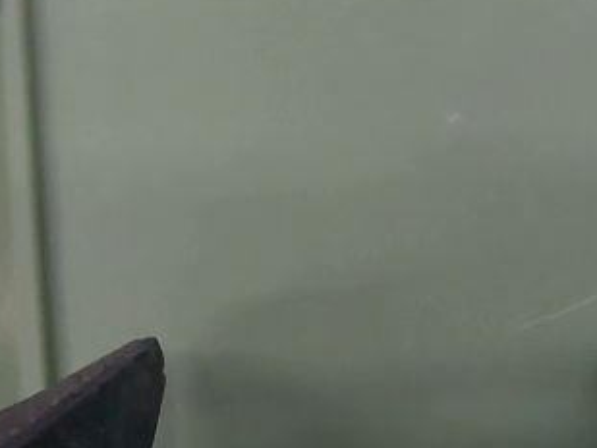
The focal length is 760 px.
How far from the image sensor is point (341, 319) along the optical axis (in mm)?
159

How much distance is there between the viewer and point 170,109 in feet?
0.581

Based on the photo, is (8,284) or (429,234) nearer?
(429,234)

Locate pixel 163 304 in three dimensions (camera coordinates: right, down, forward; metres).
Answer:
(-0.029, 0.017, 0.169)

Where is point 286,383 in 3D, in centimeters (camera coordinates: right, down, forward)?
(-0.2, 3.3, 15.9)

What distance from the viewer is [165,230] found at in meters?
0.172

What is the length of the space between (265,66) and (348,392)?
75 millimetres

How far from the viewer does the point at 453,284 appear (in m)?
0.155

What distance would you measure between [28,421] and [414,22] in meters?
0.113

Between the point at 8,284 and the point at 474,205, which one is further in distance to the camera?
the point at 8,284

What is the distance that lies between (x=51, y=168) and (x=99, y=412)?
2.95 inches

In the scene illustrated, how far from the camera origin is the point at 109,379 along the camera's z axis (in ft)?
0.420

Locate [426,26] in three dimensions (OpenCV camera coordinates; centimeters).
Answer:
(2.8, -4.4, 16.7)

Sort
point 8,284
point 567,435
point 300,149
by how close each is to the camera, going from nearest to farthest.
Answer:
point 567,435, point 300,149, point 8,284

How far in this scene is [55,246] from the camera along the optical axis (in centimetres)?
17.6

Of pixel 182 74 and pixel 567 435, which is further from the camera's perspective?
pixel 182 74

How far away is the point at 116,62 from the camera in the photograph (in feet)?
0.598

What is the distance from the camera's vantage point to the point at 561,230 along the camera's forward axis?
0.153 metres

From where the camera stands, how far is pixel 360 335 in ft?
0.517

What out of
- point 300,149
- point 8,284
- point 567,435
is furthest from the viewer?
point 8,284

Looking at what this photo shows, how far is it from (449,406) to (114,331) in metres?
0.073

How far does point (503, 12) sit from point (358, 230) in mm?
58
